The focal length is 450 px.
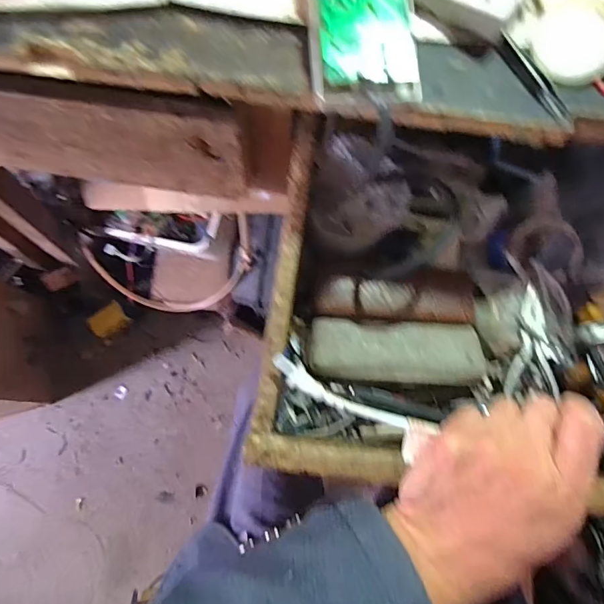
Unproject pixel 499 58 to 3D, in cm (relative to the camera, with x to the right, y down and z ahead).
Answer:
(13.5, -16.7, 29.6)

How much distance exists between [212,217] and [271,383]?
1.664ft

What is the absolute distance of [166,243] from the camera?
810mm

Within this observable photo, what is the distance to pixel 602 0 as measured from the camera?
0.965ft

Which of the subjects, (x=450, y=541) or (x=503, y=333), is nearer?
(x=450, y=541)

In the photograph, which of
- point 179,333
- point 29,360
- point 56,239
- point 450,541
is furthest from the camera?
point 179,333

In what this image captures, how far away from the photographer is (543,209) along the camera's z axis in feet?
1.38

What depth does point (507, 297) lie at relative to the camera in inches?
16.41

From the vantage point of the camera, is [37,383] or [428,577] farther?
[37,383]

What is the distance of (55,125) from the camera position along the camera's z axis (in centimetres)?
38.7

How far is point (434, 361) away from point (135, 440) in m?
0.80

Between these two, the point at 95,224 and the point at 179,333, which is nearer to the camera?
the point at 95,224

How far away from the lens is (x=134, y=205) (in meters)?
0.76

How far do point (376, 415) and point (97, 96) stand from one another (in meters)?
0.32

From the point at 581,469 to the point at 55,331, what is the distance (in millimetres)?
1010

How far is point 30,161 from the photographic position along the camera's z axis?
454 mm

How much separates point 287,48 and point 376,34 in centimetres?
6.2

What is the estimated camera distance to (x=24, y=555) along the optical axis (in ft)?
3.05

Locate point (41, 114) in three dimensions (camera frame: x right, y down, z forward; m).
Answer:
(-0.225, -0.163, 0.376)

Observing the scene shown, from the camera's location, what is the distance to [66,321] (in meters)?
1.00

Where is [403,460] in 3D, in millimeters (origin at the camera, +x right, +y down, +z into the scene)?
(67, 105, 313)

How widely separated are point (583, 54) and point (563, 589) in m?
0.74

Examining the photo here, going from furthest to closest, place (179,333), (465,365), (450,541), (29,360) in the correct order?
(179,333)
(29,360)
(465,365)
(450,541)
